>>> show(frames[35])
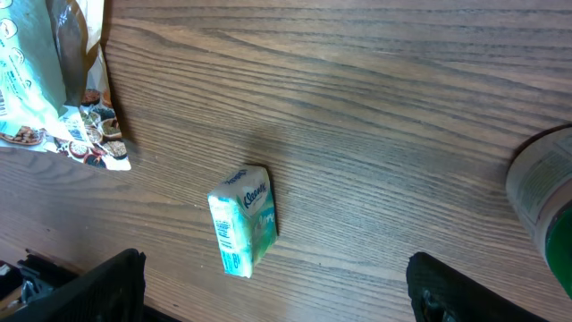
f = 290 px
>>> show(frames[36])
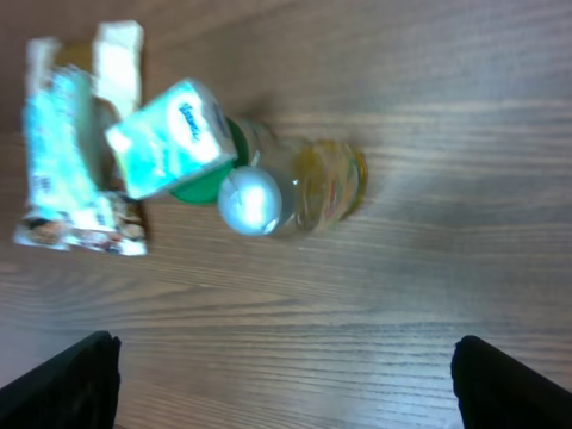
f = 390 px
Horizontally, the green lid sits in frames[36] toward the left.
